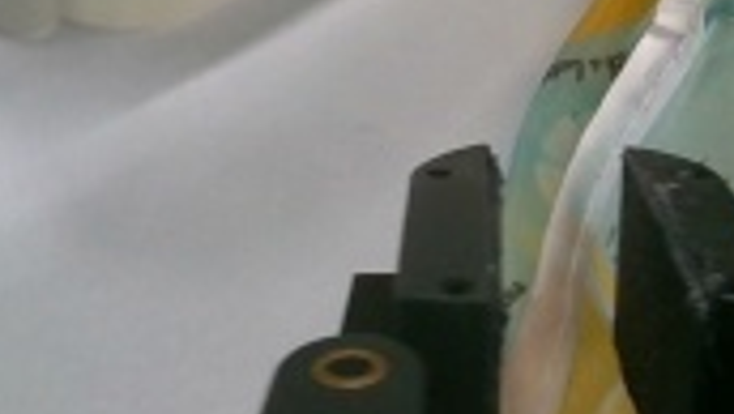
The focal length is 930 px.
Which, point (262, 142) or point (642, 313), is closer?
point (642, 313)

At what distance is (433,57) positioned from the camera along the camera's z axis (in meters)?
0.22

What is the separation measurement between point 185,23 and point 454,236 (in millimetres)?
131

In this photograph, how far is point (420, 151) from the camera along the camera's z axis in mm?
206

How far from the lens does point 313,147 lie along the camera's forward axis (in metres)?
0.20

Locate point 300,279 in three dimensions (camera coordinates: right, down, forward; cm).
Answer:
(-1.2, 1.4, 18.2)

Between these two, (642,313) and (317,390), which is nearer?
(317,390)

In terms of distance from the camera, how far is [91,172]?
0.18 metres

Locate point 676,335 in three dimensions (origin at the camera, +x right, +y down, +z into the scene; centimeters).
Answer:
(2.8, 1.2, 8.2)

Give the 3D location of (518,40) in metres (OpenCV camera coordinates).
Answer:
(0.039, -0.042, 0.232)

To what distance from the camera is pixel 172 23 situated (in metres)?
0.20

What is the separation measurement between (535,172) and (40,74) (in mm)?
102

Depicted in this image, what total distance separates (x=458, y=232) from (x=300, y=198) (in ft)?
0.34

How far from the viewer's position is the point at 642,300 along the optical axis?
0.09 metres

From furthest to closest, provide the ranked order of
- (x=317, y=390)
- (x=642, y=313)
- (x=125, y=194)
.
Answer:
(x=125, y=194)
(x=642, y=313)
(x=317, y=390)

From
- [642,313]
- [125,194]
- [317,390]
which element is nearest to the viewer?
[317,390]

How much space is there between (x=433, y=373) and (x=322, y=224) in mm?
111

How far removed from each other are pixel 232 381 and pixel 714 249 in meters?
0.11

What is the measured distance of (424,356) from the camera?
8.0cm

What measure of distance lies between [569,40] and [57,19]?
0.377 ft

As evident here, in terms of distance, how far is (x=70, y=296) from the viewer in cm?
16.8

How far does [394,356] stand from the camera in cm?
7.5
